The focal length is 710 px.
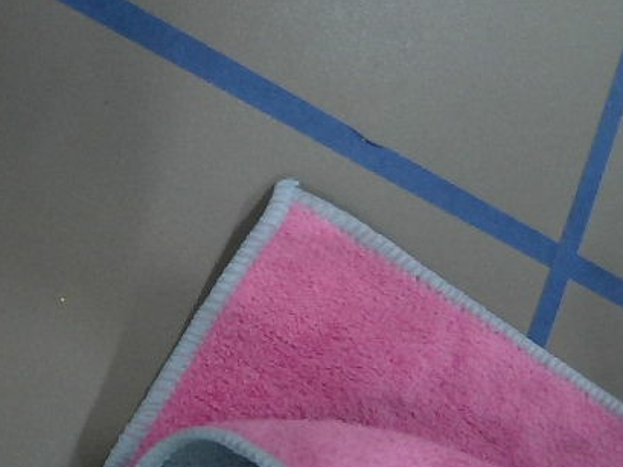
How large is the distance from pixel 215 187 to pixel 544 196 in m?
0.130

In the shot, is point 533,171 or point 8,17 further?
point 533,171

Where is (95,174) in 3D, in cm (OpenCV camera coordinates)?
(-6.3, -1.7, 20.2)

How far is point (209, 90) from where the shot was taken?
8.50 inches

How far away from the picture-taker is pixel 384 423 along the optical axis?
0.811 ft

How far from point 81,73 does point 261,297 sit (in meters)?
0.088

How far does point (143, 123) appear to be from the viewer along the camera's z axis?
0.208 meters

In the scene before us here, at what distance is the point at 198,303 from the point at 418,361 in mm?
80

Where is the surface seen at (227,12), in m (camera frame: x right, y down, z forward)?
(-0.026, -0.069, 0.217)

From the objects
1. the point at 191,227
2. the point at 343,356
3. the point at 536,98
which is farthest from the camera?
the point at 536,98

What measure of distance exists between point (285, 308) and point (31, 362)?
0.079 meters

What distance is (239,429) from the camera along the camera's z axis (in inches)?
7.46

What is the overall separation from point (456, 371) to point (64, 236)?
0.142 m

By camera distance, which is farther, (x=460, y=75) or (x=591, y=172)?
(x=591, y=172)

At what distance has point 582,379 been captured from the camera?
0.288 meters

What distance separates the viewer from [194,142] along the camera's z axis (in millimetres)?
215

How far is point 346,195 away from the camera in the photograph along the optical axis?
9.43 inches

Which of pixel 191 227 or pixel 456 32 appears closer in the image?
pixel 191 227

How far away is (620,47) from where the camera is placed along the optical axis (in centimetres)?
28.8

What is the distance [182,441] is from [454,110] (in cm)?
14.7

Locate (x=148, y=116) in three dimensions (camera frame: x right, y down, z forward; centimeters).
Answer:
(-4.9, -3.5, 20.8)

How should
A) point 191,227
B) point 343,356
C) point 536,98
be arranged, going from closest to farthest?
point 191,227 → point 343,356 → point 536,98

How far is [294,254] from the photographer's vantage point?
0.751 ft
